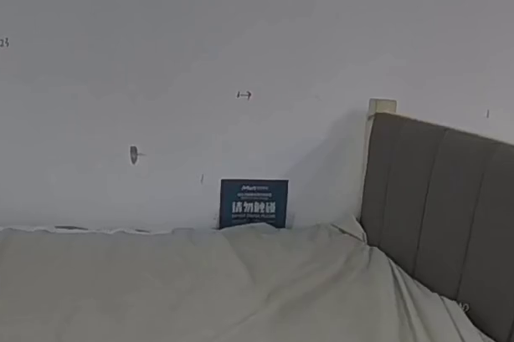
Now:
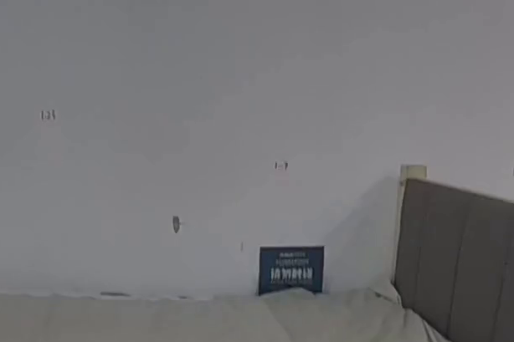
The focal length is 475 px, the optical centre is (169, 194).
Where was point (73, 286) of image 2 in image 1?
[29, 220]
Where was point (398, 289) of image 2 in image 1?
[363, 226]
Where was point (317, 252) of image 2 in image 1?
[281, 185]
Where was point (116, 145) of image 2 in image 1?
[72, 73]
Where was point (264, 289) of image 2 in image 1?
[225, 223]
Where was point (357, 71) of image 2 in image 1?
[326, 0]
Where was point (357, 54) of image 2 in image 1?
out of view
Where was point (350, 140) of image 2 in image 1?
[317, 72]
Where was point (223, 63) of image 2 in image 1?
out of view
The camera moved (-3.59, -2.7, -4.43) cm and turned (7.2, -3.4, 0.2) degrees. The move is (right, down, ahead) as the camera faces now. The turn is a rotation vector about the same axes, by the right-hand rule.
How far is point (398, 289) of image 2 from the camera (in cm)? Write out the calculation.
Match in image 1: (363, 226)
Lens distortion: too large to triangulate
Estimated depth ~ 109.4 cm
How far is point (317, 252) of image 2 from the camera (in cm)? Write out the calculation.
Match in image 1: (281, 185)
Lens distortion: too large to triangulate
Estimated depth ~ 124.7 cm
